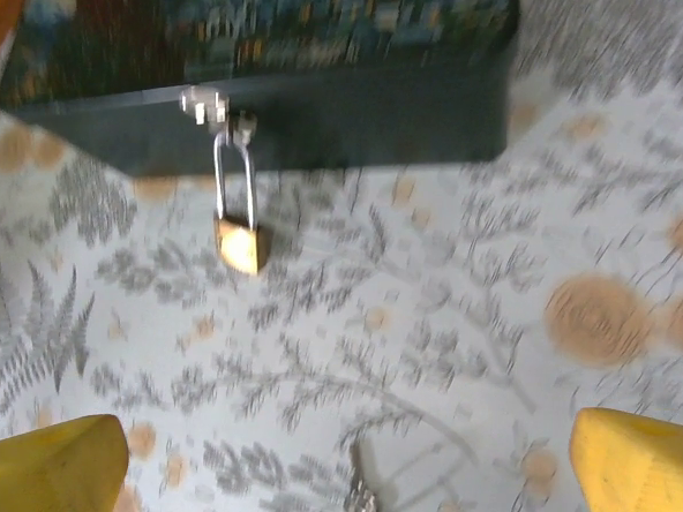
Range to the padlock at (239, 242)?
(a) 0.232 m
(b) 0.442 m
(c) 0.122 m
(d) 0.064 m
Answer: (a) 0.232 m
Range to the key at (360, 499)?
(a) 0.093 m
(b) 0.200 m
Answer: (b) 0.200 m
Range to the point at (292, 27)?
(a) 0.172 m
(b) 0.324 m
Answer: (a) 0.172 m
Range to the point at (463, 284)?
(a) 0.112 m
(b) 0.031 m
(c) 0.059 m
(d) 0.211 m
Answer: (d) 0.211 m
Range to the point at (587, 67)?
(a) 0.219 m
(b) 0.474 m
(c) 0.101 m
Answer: (a) 0.219 m
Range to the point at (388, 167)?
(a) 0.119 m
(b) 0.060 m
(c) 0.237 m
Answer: (c) 0.237 m
